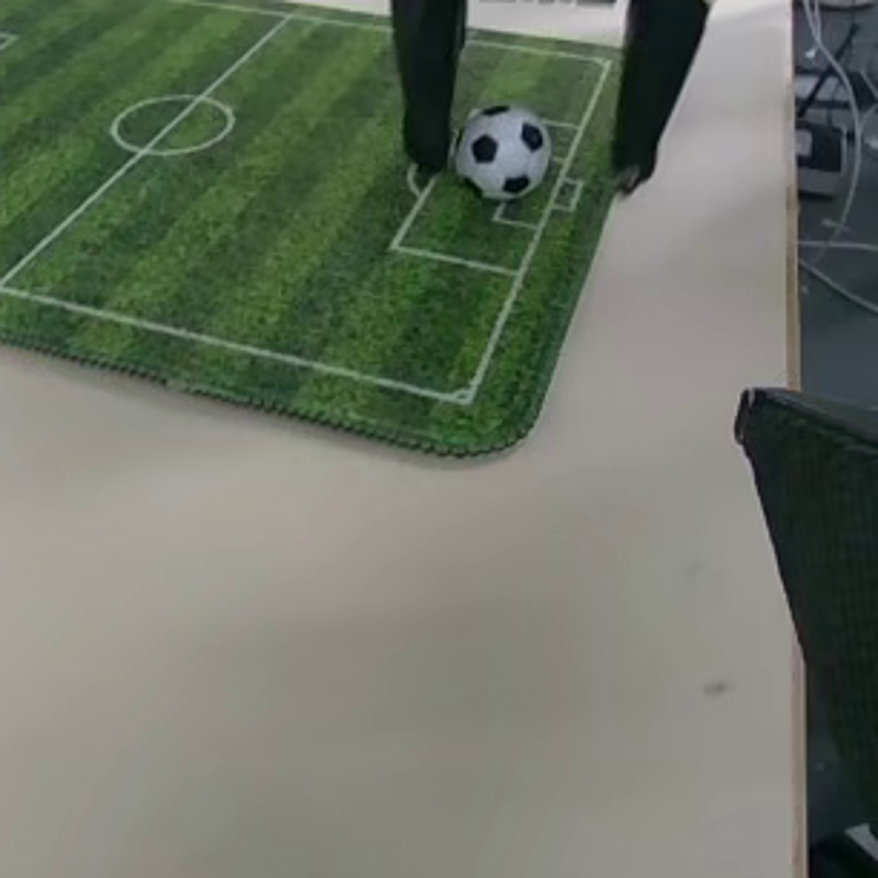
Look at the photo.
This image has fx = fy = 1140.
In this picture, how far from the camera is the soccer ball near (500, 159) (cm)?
Estimated at 26 cm.
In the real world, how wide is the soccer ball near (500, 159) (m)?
I'd put it at 0.02 m.
